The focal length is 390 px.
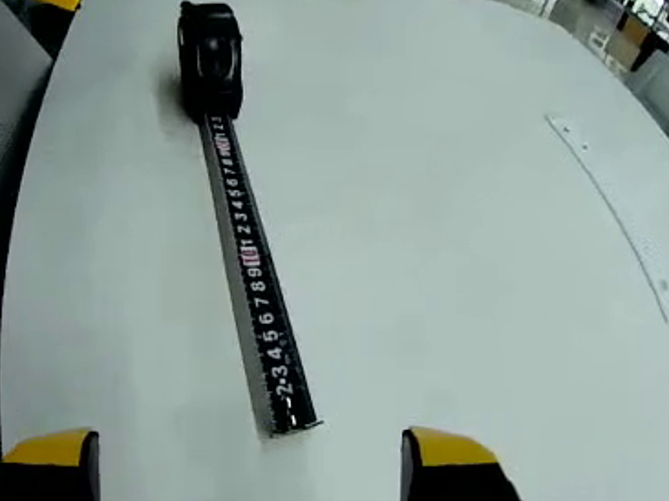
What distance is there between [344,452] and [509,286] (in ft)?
0.563

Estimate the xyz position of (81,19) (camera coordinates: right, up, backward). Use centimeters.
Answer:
(-31.7, 31.7, -36.4)

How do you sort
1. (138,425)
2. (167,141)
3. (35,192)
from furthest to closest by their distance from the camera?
(167,141) > (35,192) > (138,425)

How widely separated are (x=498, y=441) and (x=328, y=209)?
0.194 m

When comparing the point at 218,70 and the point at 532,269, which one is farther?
the point at 532,269

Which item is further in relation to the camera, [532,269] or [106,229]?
[532,269]

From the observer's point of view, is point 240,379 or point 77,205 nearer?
point 240,379

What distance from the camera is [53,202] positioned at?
8.58 inches

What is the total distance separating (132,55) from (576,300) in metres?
0.485

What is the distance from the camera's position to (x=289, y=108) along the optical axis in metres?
0.319

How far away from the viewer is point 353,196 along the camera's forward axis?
27.9 cm

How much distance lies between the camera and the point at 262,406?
7.42 inches

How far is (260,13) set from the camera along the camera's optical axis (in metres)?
0.421

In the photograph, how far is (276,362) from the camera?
189 mm

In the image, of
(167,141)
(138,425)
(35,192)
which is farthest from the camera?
(167,141)

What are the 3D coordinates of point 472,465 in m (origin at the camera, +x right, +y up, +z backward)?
(0.033, -0.047, -0.074)

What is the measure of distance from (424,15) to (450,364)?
548mm

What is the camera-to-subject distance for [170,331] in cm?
19.6

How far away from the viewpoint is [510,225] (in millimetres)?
307

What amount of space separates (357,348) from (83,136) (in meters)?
0.264

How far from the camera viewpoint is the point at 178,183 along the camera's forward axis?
25.0 centimetres

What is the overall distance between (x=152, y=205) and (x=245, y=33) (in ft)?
0.870

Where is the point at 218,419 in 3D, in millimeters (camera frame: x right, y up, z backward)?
(-57, -88, -179)
